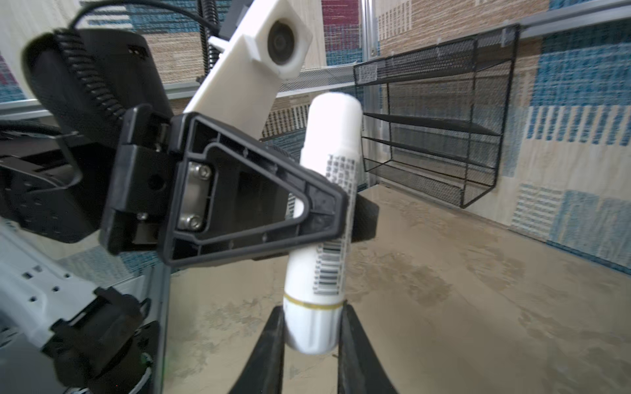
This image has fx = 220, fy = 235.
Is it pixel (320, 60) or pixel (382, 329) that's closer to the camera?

pixel (382, 329)

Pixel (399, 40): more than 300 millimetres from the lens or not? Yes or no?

Yes

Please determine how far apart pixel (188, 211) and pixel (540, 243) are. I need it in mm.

653

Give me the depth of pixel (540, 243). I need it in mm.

465

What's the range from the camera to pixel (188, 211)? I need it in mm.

99

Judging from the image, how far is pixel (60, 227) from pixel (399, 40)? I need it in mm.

772

